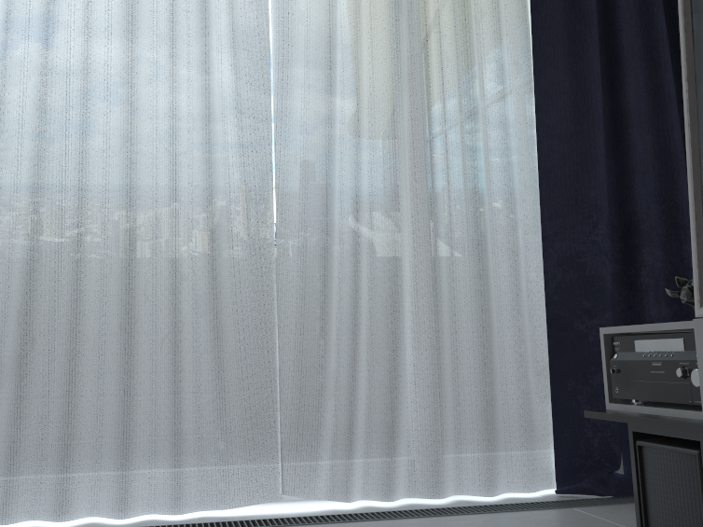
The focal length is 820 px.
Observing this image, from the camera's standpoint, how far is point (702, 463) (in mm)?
1523

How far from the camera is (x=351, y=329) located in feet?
8.53

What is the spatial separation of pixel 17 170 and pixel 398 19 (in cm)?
132

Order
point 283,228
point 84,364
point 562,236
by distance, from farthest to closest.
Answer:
point 562,236 > point 283,228 > point 84,364

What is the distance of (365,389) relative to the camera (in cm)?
263

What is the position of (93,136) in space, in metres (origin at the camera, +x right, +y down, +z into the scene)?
(-0.80, -0.39, 2.50)

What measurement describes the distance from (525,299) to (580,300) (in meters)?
0.18

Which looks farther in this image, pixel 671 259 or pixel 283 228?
pixel 671 259

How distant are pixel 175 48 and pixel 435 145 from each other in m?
0.91

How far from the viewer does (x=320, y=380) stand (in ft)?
8.33

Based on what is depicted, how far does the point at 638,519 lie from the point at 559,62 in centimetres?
168

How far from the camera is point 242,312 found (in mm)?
2555

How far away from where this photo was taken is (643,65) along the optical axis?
116 inches

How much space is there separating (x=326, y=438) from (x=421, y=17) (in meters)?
1.43

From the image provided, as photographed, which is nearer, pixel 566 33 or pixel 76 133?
pixel 76 133

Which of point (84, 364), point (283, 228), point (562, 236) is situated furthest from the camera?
point (562, 236)

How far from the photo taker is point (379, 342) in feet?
8.66

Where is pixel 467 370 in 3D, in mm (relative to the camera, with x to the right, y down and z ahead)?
(372, 343, 2691)

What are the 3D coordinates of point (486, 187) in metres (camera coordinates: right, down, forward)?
(0.45, -0.26, 2.80)

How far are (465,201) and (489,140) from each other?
253 mm

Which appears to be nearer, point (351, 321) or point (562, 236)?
point (351, 321)

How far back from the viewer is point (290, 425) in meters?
2.54

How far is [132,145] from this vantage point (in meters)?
2.48
